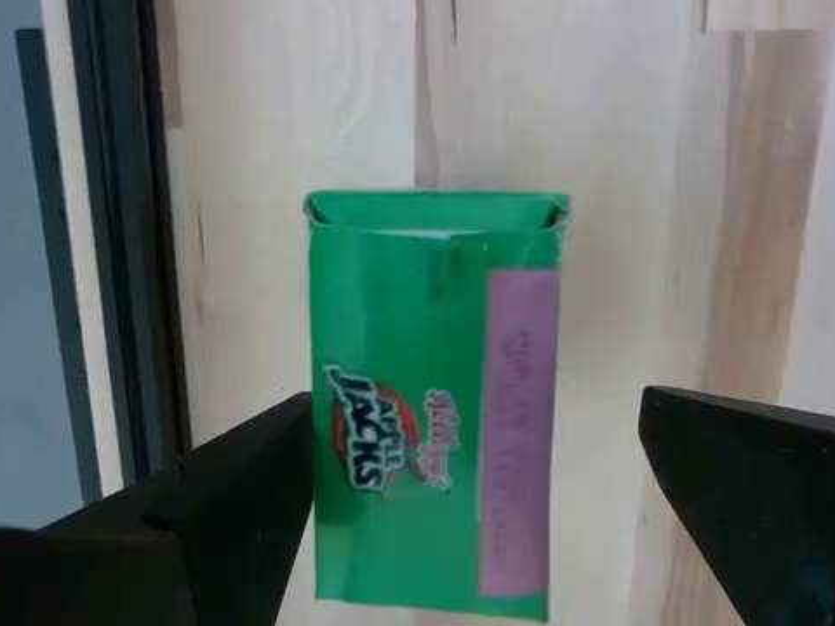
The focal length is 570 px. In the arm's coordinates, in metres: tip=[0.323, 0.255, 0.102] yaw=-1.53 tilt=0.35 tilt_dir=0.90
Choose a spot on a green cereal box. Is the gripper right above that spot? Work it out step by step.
Green cereal box: at (437, 452)
Spot straight below the gripper: (479, 416)
Gap right in the picture ≈ -0.001 m
Gap up in the picture ≈ 0.002 m
Picture right, in the arm's axes = (cos(yaw), sin(yaw)) = (cos(-1.53), sin(-1.53)) = (0.041, -0.999)
Picture up, in the arm's axes = (-sin(yaw), cos(yaw)) = (0.999, 0.041)
Move = gap right × picture right + gap up × picture up = -0.001 × (0.041, -0.999) + 0.002 × (0.999, 0.041) = (0.002, 0.001) m
Goal = tip + move = (0.323, 0.255) + (0.002, 0.001) = (0.325, 0.256) m
Length of the move = √(0.002² + 0.001²) = 0.002 m
Lined up (within 0.02 m)? 0.002 < 0.02, so yes
